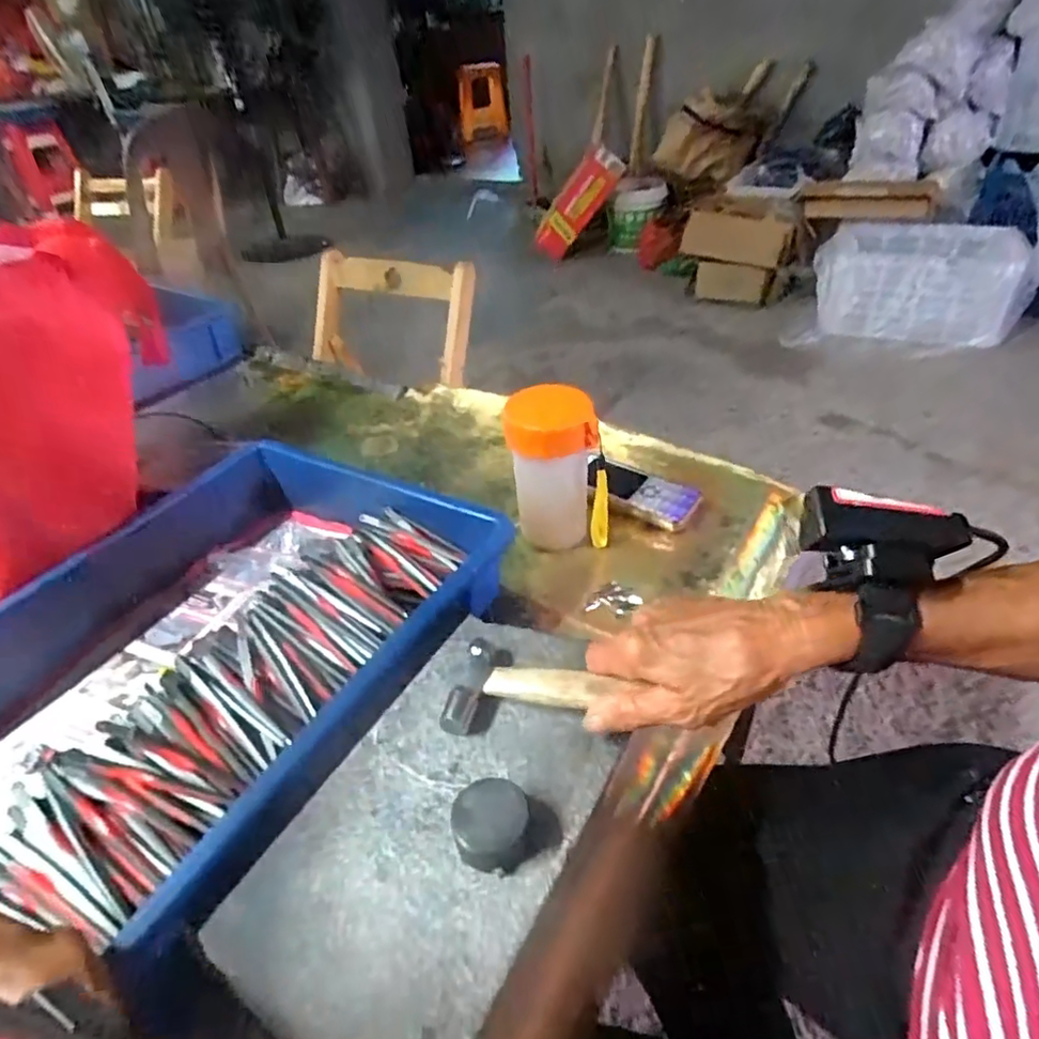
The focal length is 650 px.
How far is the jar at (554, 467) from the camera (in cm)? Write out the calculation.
Endpoints: (544, 383), (567, 550)
Real span: about 14.0 cm
Span in the image = sqrt((567 - 544)^2 + (550 - 383)^2) = 169 px
Depth = focal length * real span / span in the image = 650 * 14.0 / 169 = 53.8 cm
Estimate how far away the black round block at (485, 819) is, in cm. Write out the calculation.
Endpoints: (489, 777), (489, 872)
Real span: about 4.6 cm
Span in the image = 872 - 777 = 95 px
Depth = focal length * real span / span in the image = 650 * 4.6 / 95 = 31.5 cm
